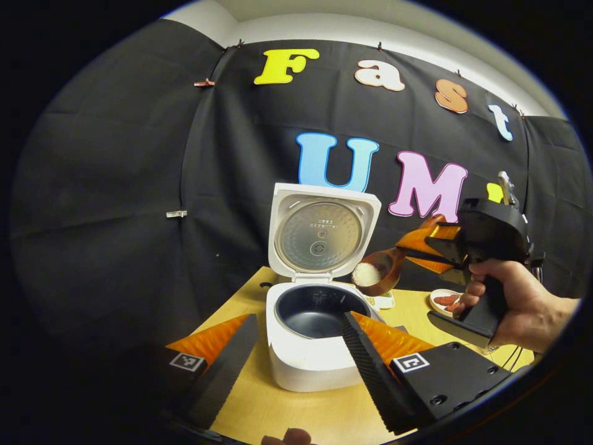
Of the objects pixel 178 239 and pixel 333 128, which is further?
pixel 178 239

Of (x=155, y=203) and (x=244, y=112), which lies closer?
(x=155, y=203)

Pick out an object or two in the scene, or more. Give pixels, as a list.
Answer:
- open rice cooker (312,337)
- wooden spoon (380,270)

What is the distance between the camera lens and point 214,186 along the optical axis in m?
0.80

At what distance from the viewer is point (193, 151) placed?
2.408ft

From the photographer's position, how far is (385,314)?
54.5cm

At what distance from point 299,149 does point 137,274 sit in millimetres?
858

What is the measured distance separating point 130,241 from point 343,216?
0.72m

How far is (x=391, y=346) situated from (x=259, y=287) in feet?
2.13

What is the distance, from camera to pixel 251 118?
28.67 inches

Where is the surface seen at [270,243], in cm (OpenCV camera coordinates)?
(-5.4, 5.0, 41.4)

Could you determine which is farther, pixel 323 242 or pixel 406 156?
pixel 406 156

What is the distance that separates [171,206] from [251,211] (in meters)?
0.35

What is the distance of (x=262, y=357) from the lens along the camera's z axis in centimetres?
34.1

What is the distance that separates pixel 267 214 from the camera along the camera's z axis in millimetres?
801

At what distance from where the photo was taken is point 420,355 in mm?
60

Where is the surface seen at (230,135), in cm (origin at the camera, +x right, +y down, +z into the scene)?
(-28.6, -42.5, 74.1)

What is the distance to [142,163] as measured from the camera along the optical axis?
525 millimetres
